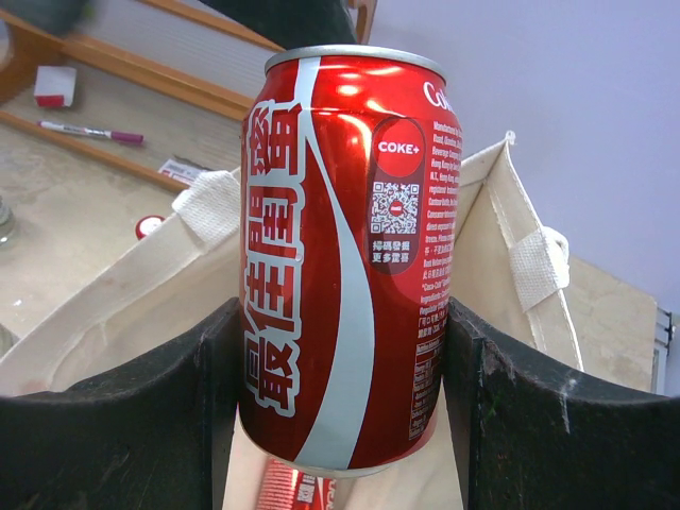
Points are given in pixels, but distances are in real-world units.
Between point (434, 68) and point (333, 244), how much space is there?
0.177ft

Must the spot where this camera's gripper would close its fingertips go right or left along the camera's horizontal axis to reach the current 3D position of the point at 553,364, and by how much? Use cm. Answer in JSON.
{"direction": "right", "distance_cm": 4.4}

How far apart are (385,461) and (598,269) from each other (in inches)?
25.28

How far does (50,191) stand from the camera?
53.6 cm

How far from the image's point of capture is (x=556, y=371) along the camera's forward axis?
0.082 meters

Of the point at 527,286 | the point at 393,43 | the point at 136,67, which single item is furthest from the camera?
the point at 393,43

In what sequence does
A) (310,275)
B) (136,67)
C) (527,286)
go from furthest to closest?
(136,67) > (527,286) > (310,275)

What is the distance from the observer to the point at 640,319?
59.2 centimetres

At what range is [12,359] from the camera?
20.7cm

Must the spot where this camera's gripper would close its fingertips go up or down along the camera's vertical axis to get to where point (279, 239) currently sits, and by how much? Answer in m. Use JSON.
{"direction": "up", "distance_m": 0.021}

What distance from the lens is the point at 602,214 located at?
0.574m

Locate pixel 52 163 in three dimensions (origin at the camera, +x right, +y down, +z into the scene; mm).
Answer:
(-401, -133, 561)

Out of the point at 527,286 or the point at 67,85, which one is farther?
the point at 67,85

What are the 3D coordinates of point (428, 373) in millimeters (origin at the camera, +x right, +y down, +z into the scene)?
(23, 32, 117)

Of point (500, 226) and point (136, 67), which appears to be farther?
point (136, 67)

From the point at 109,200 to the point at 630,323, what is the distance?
2.414 feet

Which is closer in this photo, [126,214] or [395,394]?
[395,394]

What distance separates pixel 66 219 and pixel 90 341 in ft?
1.203

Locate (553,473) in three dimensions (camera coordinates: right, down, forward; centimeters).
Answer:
(3.2, 3.4, 6.5)

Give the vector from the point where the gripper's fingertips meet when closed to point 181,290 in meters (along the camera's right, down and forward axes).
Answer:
(-0.104, 0.003, 0.114)

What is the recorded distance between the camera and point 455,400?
4.66 inches

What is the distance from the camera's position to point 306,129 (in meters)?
0.098

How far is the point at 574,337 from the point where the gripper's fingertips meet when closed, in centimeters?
12.5

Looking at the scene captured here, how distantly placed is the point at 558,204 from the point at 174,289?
54.2 cm

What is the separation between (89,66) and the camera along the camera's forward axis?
662 mm

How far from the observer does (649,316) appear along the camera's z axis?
600 mm

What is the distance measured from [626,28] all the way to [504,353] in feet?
1.633
